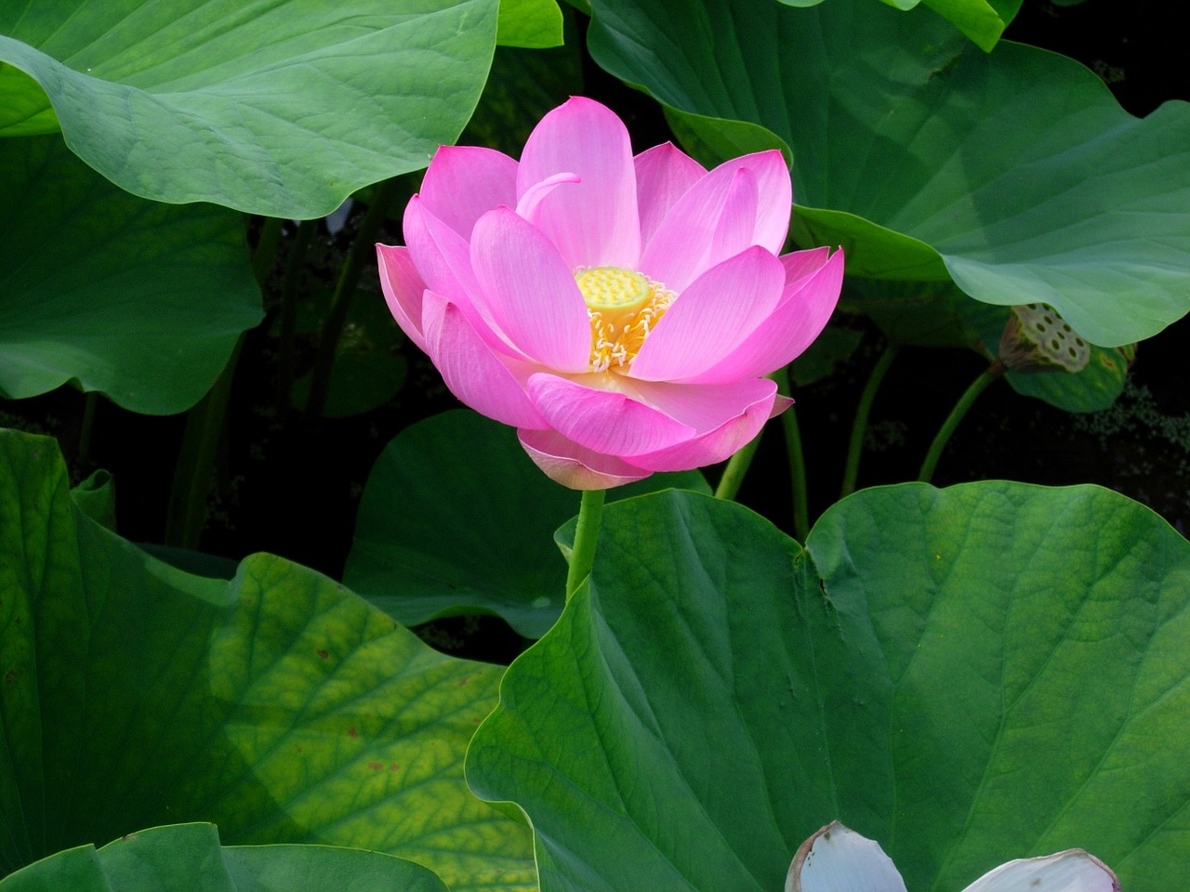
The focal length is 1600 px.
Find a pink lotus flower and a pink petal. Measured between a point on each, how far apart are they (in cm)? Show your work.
Pink lotus flower: pixel (610, 294), depth ≈ 70.6 cm
Pink petal: pixel (600, 190), depth ≈ 73.0 cm
Offset across the image ≈ 5.0 cm
Depth offset = 73.0 - 70.6 = 2.4 cm
Straight-line distance = sqrt(offset across the image^2 + depth offset^2) = sqrt(5.0^2 + 2.4^2) = 5.5 cm
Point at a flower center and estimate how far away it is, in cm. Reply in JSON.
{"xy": [620, 312], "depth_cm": 70.3}
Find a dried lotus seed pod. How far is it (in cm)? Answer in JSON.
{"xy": [1041, 342], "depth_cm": 103.8}
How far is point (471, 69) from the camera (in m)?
0.768
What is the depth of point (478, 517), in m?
1.013
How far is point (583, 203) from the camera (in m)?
0.729
